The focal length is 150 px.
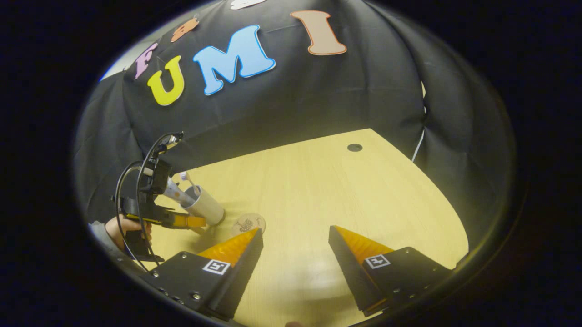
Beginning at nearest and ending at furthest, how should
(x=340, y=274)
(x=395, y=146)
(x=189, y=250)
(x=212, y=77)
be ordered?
(x=340, y=274) → (x=189, y=250) → (x=212, y=77) → (x=395, y=146)

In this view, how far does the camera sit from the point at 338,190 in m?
0.336

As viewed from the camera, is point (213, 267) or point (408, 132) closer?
point (213, 267)

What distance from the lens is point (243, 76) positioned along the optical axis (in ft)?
1.446

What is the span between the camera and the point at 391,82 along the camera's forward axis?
382mm

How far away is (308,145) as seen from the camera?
0.570m

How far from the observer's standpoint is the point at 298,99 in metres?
0.500

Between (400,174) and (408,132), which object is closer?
(400,174)

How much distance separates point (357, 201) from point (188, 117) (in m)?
0.793

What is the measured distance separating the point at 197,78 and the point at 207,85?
7.8 centimetres

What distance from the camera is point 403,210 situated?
0.230m

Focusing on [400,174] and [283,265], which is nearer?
[283,265]

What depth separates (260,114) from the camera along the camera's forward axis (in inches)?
21.61

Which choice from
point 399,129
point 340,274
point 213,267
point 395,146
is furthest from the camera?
point 395,146

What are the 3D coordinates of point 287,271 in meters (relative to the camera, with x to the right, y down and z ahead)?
(-0.006, 0.201, 0.191)

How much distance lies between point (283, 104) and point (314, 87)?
0.471ft

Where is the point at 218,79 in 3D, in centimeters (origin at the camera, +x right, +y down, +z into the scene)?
(-30.4, -41.8, 44.8)

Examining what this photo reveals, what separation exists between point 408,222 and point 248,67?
715 mm

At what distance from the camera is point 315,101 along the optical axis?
500 millimetres

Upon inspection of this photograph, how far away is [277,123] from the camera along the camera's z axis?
1.874 feet

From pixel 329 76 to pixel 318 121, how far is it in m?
0.220

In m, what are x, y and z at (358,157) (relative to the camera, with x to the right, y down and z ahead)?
(0.211, -0.037, 0.420)

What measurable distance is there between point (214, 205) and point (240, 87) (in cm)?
49.2
